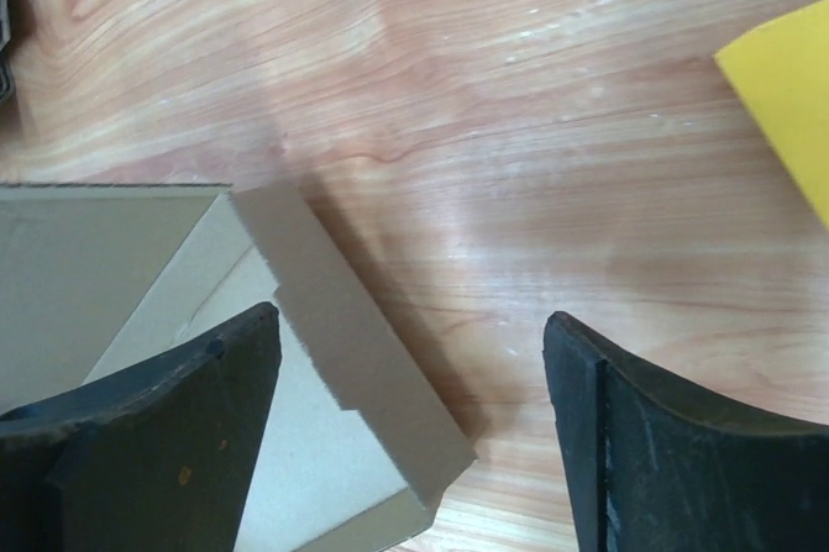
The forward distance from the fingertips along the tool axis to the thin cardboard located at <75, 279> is 1.7 in.
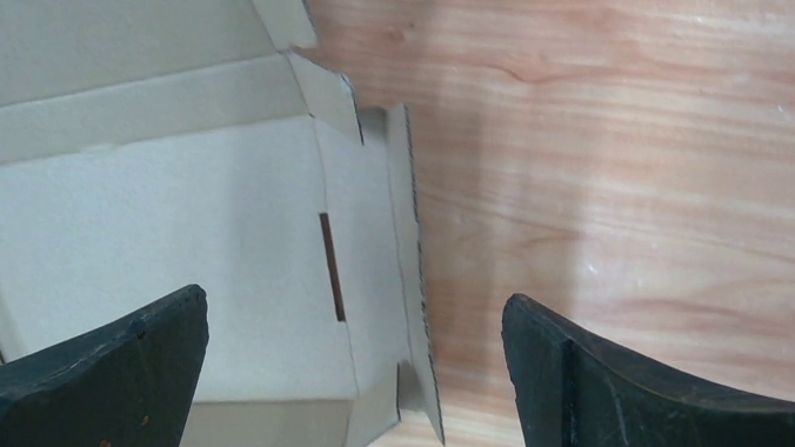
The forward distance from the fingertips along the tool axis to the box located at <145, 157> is 4.2 in.
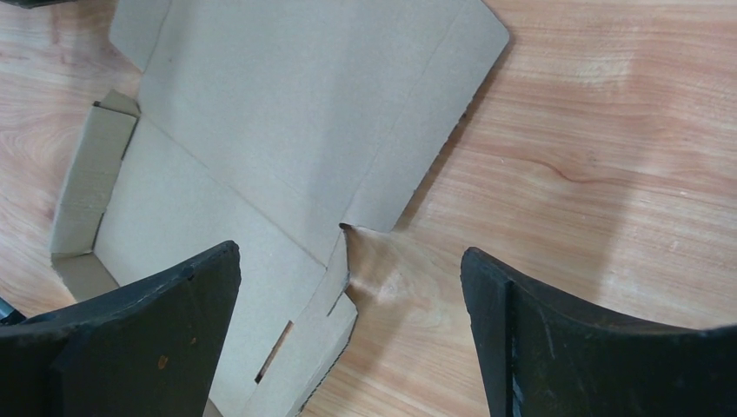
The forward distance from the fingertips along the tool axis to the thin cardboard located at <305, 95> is 4.1 in.
